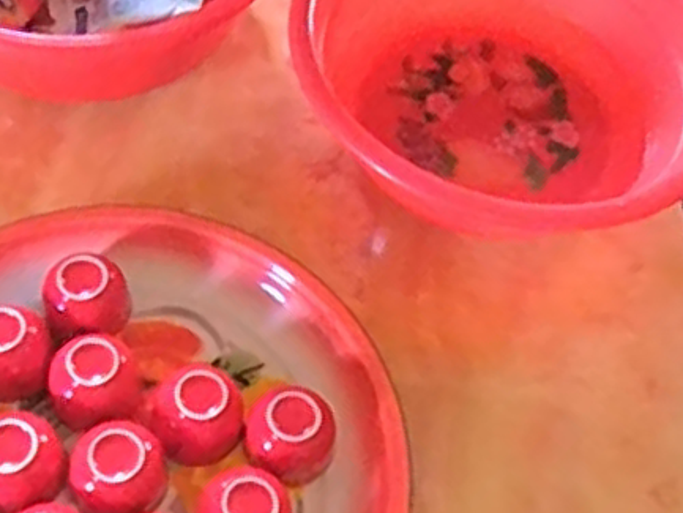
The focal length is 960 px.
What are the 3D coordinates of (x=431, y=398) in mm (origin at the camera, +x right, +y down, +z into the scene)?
(57, 90, 617)

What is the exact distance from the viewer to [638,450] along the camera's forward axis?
2.057ft

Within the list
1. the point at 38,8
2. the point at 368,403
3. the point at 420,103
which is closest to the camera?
the point at 368,403

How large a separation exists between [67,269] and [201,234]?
0.098 meters

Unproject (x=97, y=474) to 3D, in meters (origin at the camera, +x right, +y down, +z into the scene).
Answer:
(-0.135, 0.120, 0.521)

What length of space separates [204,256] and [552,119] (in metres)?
0.301

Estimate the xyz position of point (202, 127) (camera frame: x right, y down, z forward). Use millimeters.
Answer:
(-104, -97, 715)

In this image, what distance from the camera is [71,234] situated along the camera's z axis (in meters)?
0.618

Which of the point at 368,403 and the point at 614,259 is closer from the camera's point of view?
the point at 368,403

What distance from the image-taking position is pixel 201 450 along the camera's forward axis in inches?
22.09

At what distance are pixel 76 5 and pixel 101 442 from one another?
33.0cm

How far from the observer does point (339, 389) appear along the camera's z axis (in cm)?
60.1

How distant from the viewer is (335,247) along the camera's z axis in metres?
0.683

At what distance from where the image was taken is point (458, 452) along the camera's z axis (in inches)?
23.72

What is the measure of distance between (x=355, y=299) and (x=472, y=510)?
0.156m

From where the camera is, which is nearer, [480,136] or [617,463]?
[617,463]

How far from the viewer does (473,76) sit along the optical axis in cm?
76.4

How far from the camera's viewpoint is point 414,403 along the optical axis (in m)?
0.611

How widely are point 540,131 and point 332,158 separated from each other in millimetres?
163

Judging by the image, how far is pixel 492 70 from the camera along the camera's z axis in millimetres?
774

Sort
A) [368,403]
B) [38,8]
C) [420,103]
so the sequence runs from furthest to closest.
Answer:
[420,103], [38,8], [368,403]

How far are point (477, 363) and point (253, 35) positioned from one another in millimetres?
322
